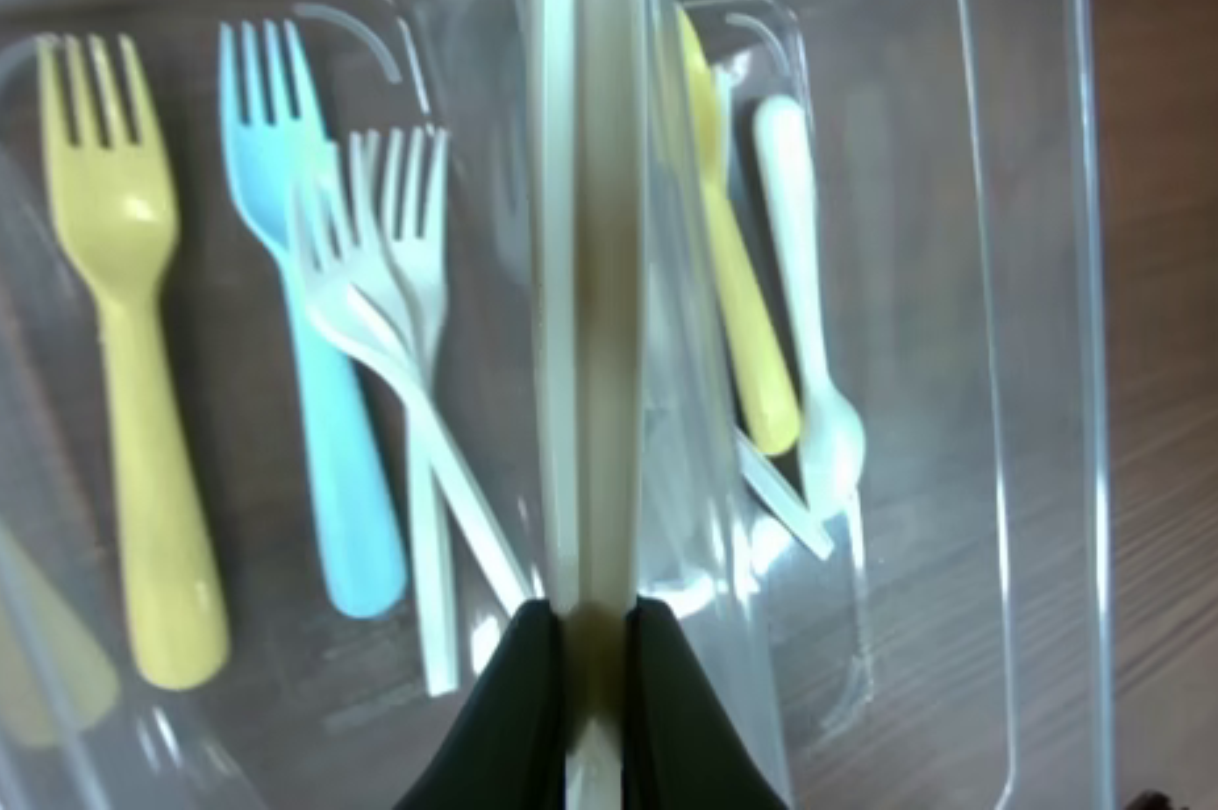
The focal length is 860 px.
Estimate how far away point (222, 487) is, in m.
0.23
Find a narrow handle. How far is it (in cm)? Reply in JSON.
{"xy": [169, 577], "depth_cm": 21.4}
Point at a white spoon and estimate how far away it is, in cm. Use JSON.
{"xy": [829, 440], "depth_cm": 32.3}
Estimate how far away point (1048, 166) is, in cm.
36.9
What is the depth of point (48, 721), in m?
0.21
